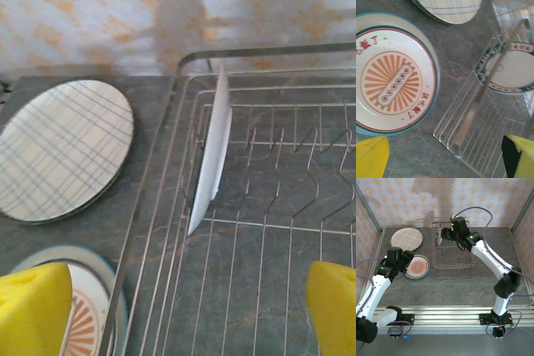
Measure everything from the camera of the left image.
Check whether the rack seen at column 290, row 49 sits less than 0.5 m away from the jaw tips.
yes
